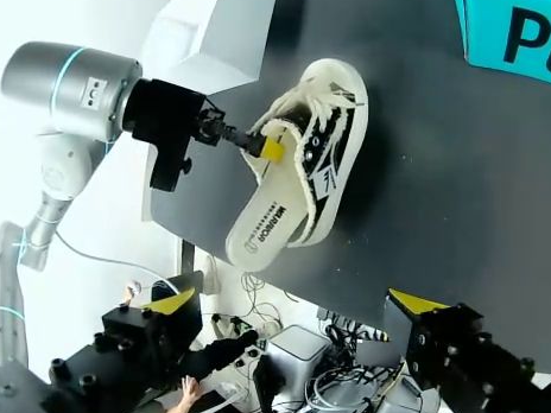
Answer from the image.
<question>In this picture, how far from the camera is the shoe @ <331, 145>?</question>
<answer>About 26.7 cm.</answer>
<question>Please report the distance between the lens and the surface at <325, 182>.</question>
<answer>Somewhere near 27.9 cm.</answer>
<question>Give the depth of the surface at <321, 21> relative to the camera.</question>
<answer>It's roughly 34.7 cm from the lens.</answer>
<question>Can you tell me whether the surface at <214, 241> or the surface at <500, 151> is closer to the camera?</question>
<answer>I'd say the surface at <500, 151>.</answer>
<question>If you measured straight from the shoe @ <331, 145> to the surface at <258, 164> with a ruler, what would you get?</question>
<answer>~9.7 cm</answer>
<question>Can you tell how far the surface at <405, 67> is from the camera?</question>
<answer>Approximately 26.5 cm.</answer>
